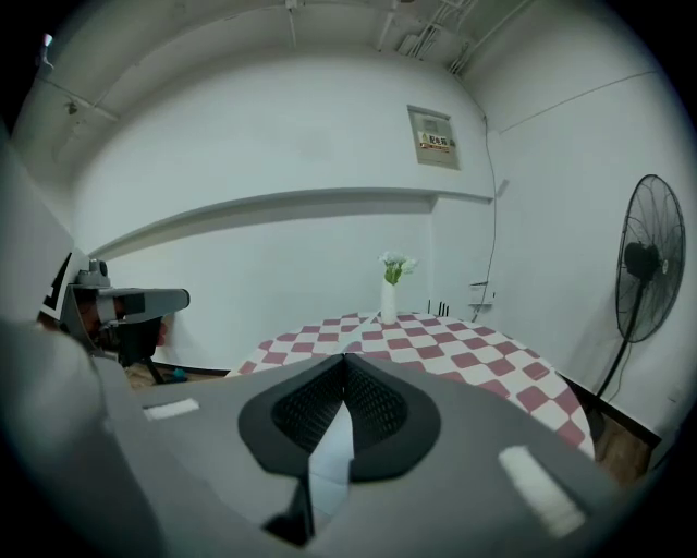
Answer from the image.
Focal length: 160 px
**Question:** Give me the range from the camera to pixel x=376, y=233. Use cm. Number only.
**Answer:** 120.1

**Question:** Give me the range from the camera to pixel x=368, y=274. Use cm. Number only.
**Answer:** 124.0

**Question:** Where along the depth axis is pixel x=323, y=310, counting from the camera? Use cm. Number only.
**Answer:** 123.9

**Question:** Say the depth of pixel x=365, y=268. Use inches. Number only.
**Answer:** 48.5

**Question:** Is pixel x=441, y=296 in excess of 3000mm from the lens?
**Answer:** No.

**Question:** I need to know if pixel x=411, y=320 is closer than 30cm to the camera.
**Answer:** No.

